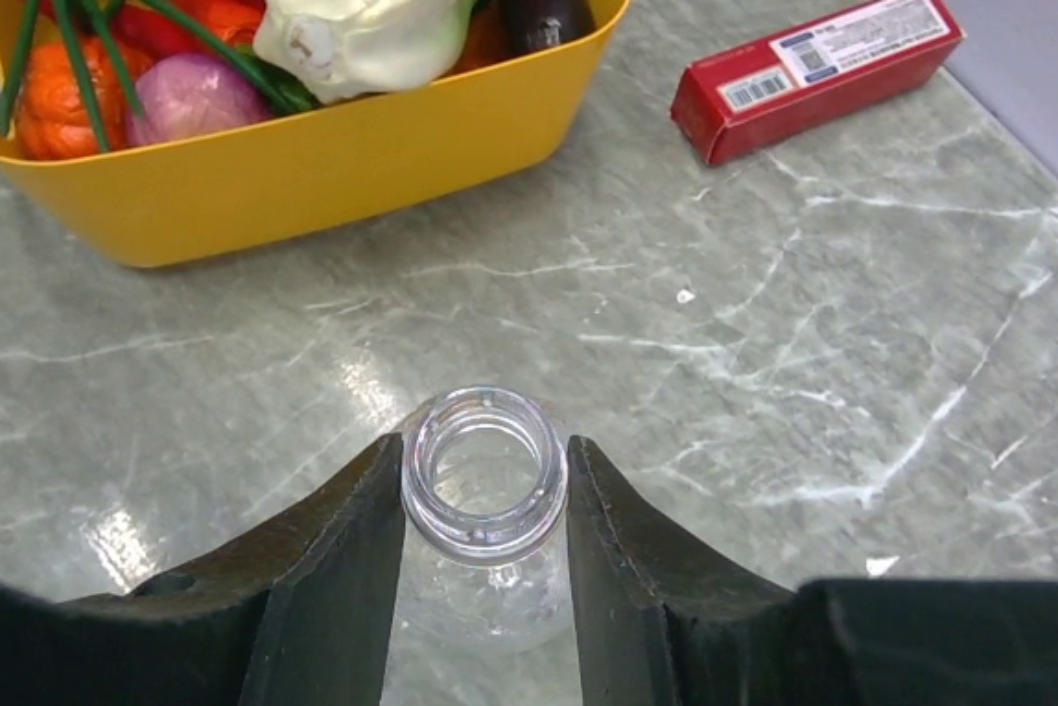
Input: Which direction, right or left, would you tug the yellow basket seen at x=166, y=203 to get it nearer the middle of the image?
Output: right
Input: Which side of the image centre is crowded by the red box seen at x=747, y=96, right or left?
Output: right
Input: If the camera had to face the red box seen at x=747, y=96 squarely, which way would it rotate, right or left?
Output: right
